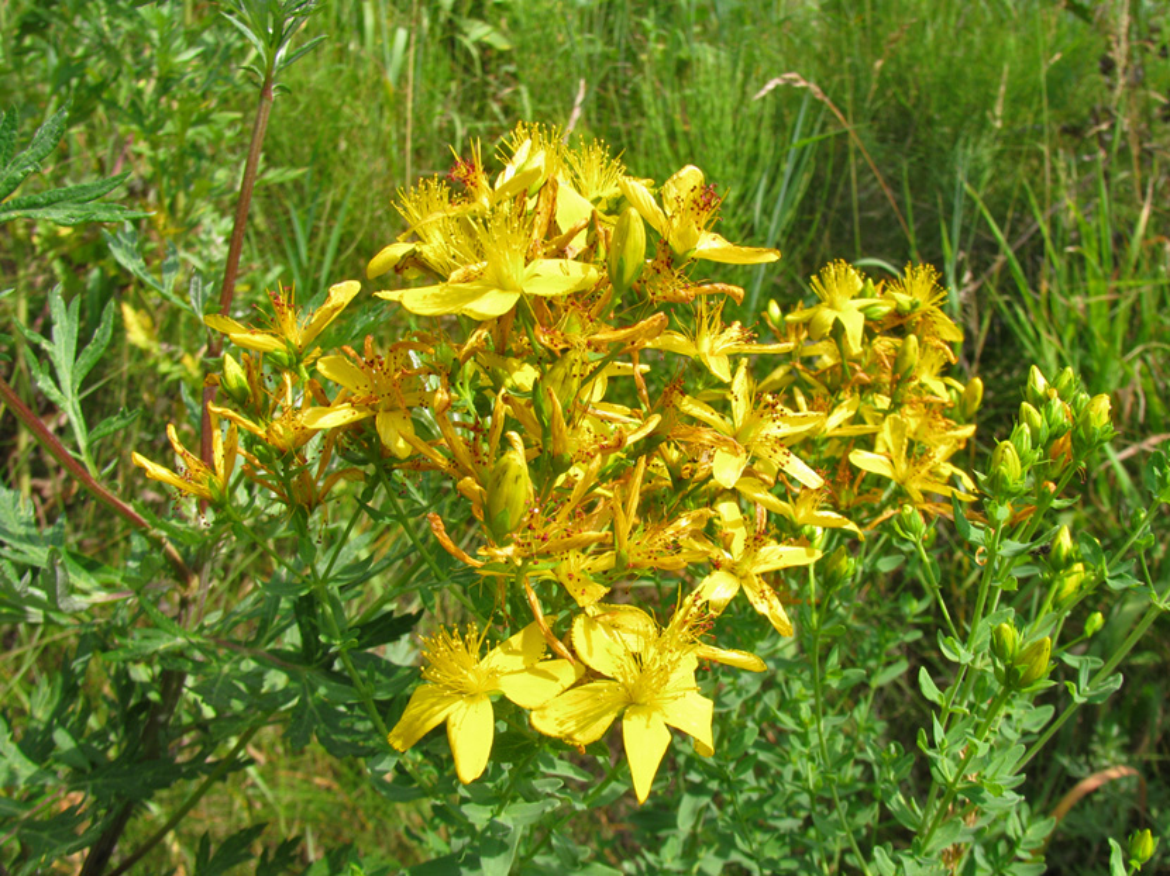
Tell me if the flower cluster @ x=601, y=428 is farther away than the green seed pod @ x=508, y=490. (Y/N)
Y
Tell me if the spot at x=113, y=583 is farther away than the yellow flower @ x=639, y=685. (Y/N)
Y
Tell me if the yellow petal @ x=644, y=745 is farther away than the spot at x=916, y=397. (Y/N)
N
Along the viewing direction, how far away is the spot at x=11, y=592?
approx. 15.2 centimetres
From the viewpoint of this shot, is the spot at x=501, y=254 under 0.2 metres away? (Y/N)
Y
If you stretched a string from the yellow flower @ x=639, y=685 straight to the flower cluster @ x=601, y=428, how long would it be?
approx. 3.2 centimetres
